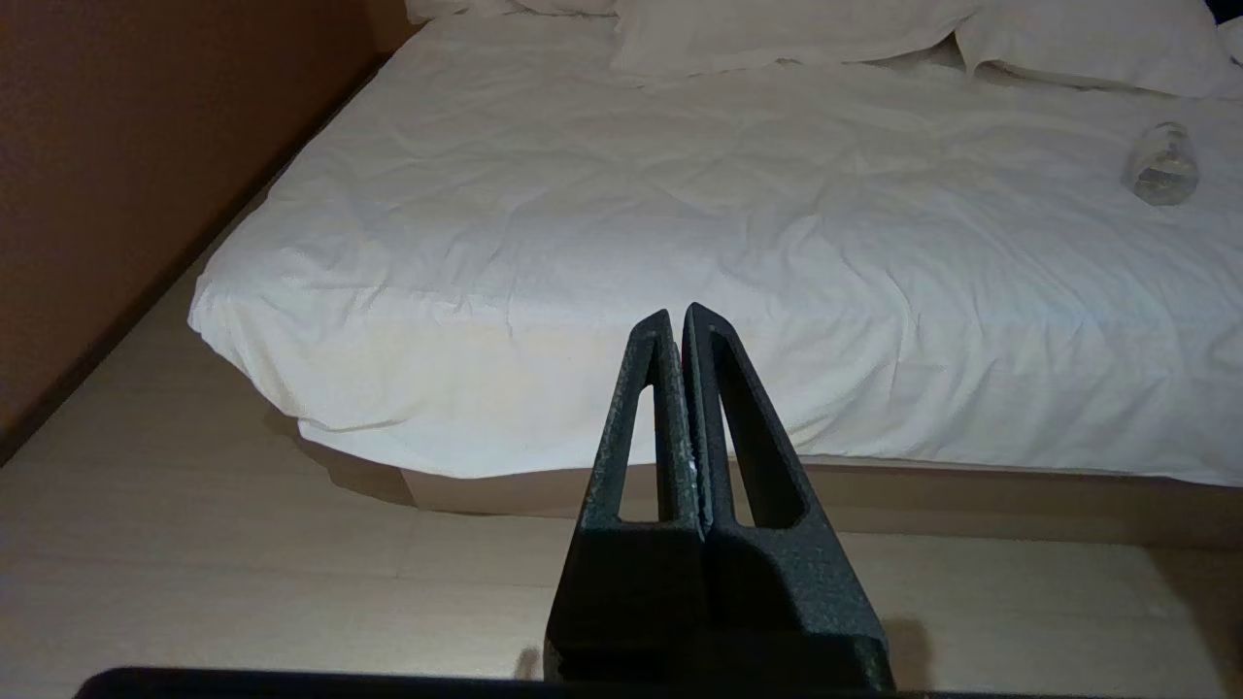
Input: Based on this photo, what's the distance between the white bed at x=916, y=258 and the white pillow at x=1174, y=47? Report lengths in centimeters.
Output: 74.4 cm
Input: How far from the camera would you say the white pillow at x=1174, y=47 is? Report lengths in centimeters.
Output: 101.2 cm
